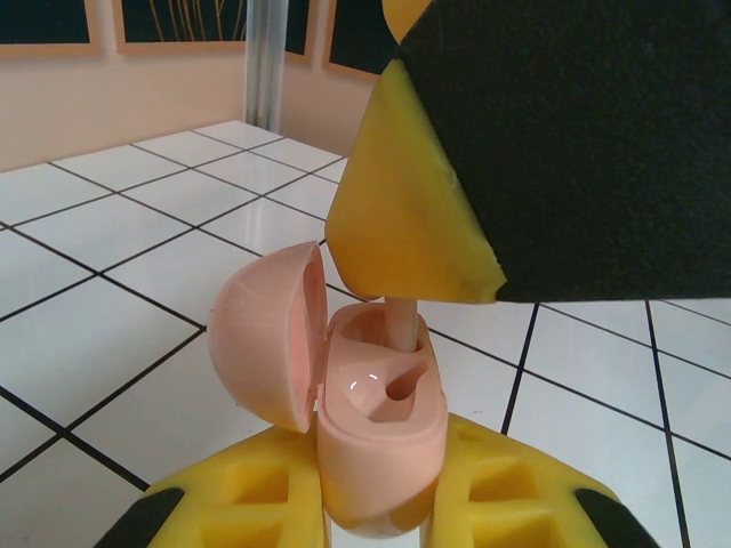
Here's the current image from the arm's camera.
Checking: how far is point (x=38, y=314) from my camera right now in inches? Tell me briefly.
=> I'd say 11.3 in.
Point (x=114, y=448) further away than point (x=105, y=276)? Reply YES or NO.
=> NO
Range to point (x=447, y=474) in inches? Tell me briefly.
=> Depth: 2.6 in.
